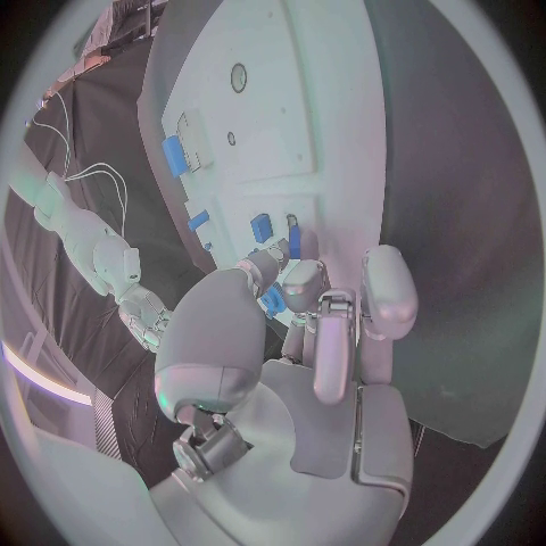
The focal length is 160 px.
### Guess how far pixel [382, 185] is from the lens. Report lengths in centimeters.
I'd say 8.0 cm.

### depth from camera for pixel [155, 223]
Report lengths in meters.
0.807 m, roughly.

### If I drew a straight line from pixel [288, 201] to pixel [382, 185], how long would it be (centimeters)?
It comes to 7.8 cm.

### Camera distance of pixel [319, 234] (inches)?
It's 5.2 in away.

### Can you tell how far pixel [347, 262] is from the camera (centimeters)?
It's roughly 13.0 cm from the lens.

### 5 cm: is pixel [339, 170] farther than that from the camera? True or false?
True.

